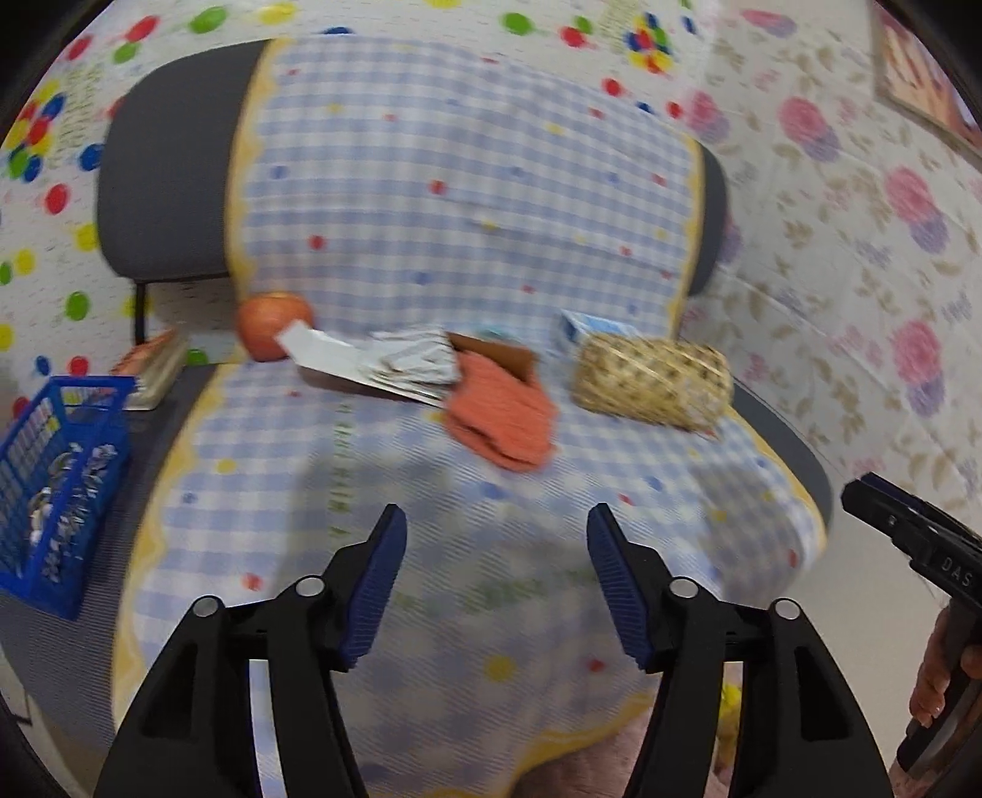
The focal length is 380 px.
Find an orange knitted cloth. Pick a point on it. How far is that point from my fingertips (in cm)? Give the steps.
Where the fingertips would meet: at (493, 516), depth ~ 13.1 cm
Orange knitted cloth: at (501, 418), depth ~ 23.8 cm
Forward = object depth - fingertip depth = 23.8 - 13.1 = 10.7 cm
Right of the fingertips ~ 0.4 cm
Down from the fingertips ~ -3.4 cm
Total distance = sqrt(forward**2 + right**2 + down**2) = sqrt(10.7**2 + 0.4**2 + (-3.4)**2) = 11.2 cm
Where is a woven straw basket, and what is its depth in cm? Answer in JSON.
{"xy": [651, 384], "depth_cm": 30.3}
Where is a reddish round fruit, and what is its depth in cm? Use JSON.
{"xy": [270, 326], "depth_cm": 29.9}
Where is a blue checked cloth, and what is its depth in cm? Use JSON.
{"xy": [430, 185], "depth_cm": 31.6}
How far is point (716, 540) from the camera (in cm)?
23.5
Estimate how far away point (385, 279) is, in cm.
35.7
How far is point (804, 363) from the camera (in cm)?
52.3
